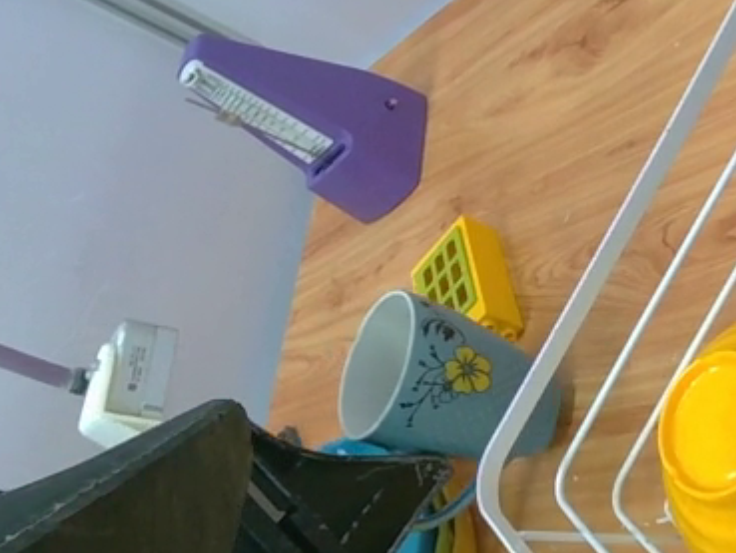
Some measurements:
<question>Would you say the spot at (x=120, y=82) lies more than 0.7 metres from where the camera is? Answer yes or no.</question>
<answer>Yes</answer>
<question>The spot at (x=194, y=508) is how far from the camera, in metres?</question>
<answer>0.132</answer>
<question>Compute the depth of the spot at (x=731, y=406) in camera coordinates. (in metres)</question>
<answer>0.291</answer>
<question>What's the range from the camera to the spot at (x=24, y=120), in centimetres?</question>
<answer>86.8</answer>
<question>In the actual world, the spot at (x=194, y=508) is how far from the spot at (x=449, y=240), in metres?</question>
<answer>0.479</answer>
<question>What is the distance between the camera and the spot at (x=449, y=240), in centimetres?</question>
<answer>60.0</answer>
